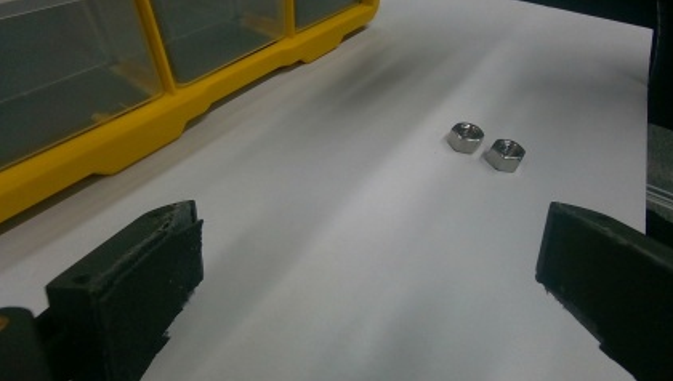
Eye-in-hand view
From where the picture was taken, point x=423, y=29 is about 390 mm away.
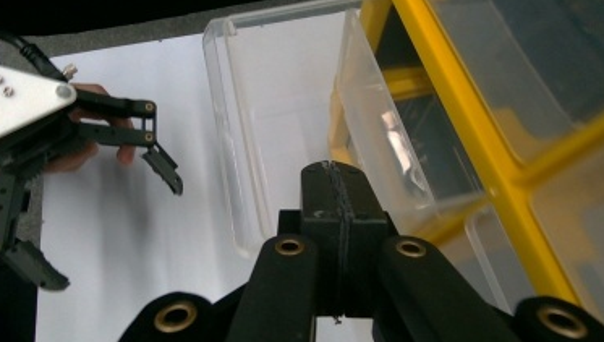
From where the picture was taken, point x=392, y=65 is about 245 mm away.
